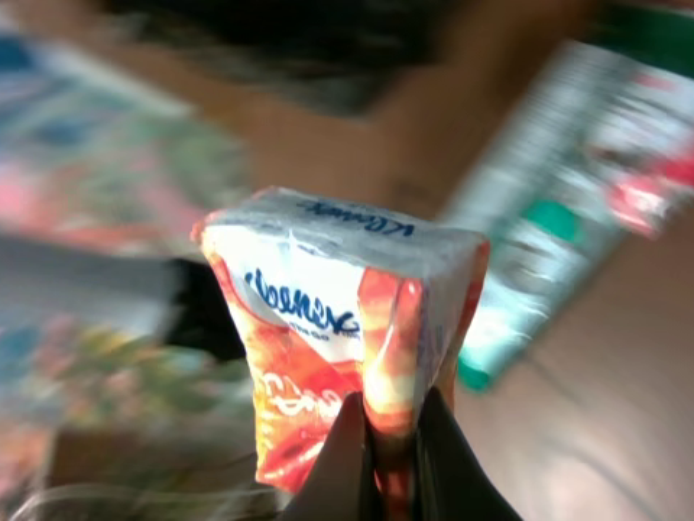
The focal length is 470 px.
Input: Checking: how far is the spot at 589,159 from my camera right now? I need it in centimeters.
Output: 31.0
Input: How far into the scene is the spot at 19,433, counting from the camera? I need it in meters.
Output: 1.335
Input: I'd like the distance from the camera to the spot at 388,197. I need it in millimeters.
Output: 496
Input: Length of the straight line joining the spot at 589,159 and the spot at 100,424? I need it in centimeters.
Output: 141.5
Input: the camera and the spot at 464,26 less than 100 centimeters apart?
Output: Yes
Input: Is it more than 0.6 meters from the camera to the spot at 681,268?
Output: No
